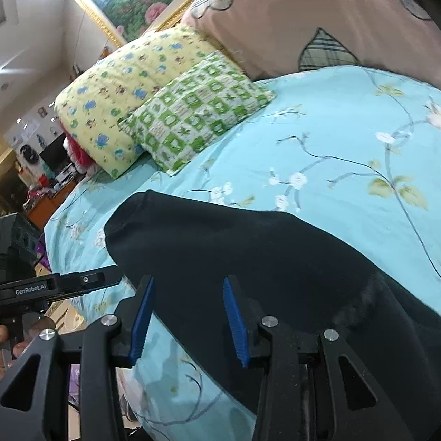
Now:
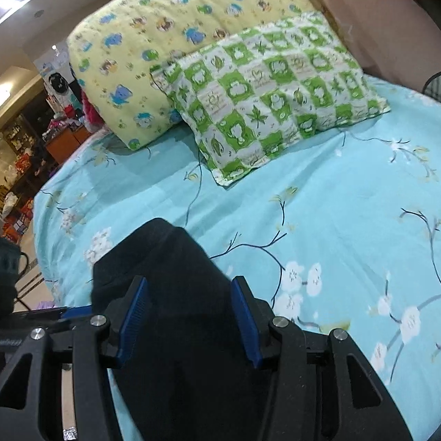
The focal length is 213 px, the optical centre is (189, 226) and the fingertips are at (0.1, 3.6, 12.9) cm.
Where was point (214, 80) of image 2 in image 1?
[156, 118]
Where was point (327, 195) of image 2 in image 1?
[232, 154]
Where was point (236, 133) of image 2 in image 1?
[174, 144]
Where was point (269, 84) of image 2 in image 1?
[187, 111]
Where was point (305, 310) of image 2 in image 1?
[226, 201]
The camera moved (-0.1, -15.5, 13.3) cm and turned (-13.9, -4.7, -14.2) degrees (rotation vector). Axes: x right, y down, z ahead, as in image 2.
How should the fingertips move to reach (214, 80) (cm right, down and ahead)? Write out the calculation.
Match in image 1: (156, 118)
Lens distortion: too large to triangulate
Depth by eye ≈ 23.4 cm
Right of the camera ≈ 3.3 cm
Down from the camera ≈ -19.5 cm
Offset = (right, down, depth) - fingertips = (3.3, -19.5, 23.4) - (0.1, 3.6, 12.9) = (3.2, -23.1, 10.5) cm
Would closing now pinch that exact spot? no
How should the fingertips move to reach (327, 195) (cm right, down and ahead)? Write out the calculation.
Match in image 1: (232, 154)
Lens distortion: significant, but it mostly cancels in the depth
Without the rotation = (232, 154) rotated by (13.9, 4.7, 14.2) degrees = (283, 105)
Parallax in y = 105 - 195 = -90 px
Pixels from centre = 105 - 226 = -121 px
Depth = (focal length * move down - pixels from centre * move ahead) / parallax = (213 * (-15.5) - (-121) * 13.3) / (-90) = (-3301.5 - (-1609.3)) / (-90) = -1692.2 / (-90) = 18.8 cm
Right of the camera ≈ 14.6 cm
Down from the camera ≈ -3.3 cm
Offset = (right, down, depth) - fingertips = (14.6, -3.3, 18.8) - (0.1, 3.6, 12.9) = (14.5, -6.9, 5.9) cm
Would closing now pinch that exact spot? no
